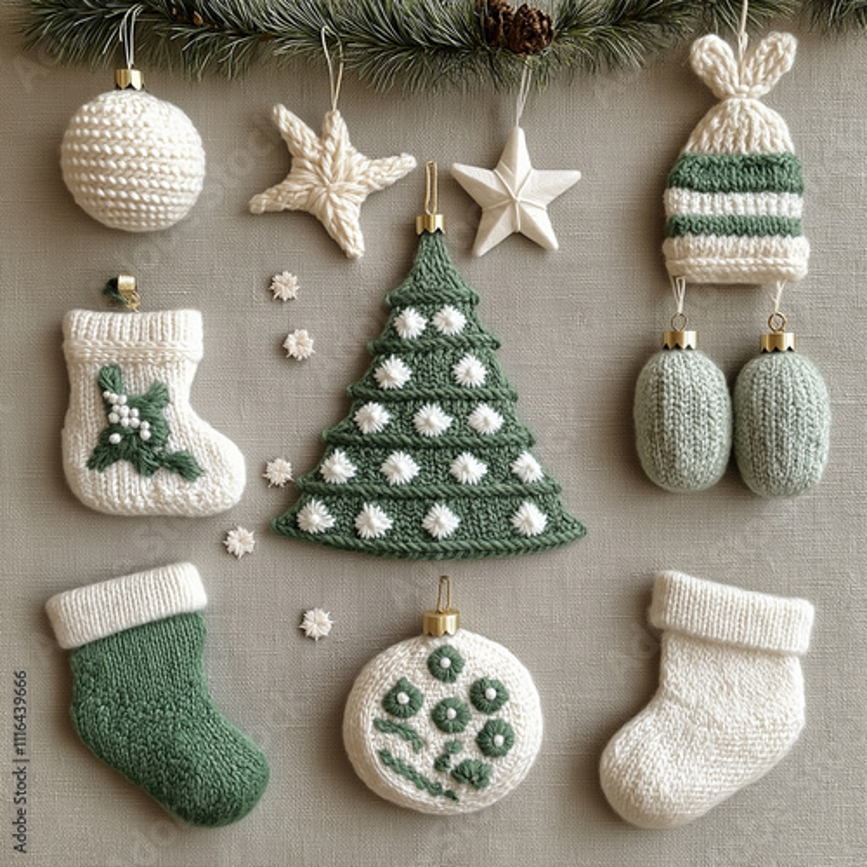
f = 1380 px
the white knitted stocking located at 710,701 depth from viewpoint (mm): 638
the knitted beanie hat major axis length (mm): 105
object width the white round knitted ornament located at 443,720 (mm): 90
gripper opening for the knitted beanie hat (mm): 59
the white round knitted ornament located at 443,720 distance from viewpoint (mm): 630
